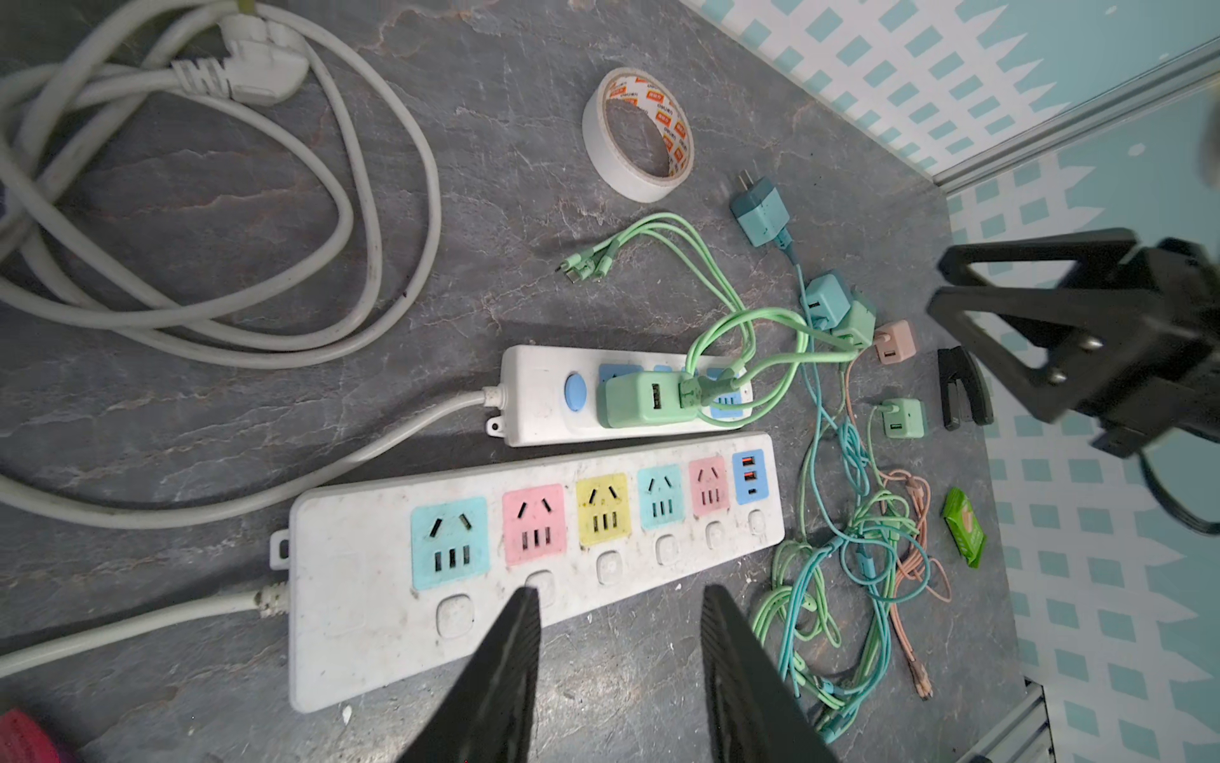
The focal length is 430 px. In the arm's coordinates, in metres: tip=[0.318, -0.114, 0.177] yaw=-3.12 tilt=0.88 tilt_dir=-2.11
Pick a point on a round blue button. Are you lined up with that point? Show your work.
Round blue button: pixel (574, 388)
Where the gripper would land if lowered vertically: (468, 544)
Error right in the image ≈ 0.053 m
Error up in the image ≈ 0.075 m
Image right, in the arm's axes = (cos(yaw), sin(yaw)) = (cos(-3.12), sin(-3.12)) = (-1.000, -0.022)
Image up, in the arm's axes = (-sin(yaw), cos(yaw)) = (0.022, -1.000)
Move = error right · image right + error up · image up = 0.053 · (-1.000, -0.022) + 0.075 · (0.022, -1.000) = (-0.051, -0.076) m
New position = tip + move = (0.318, -0.114) + (-0.051, -0.076) = (0.267, -0.190) m
Distance to move = √((-0.051)² + (-0.076)²) = 0.092 m
Lined up (within 0.02 m)? 0.092 ≥ 0.02, so no
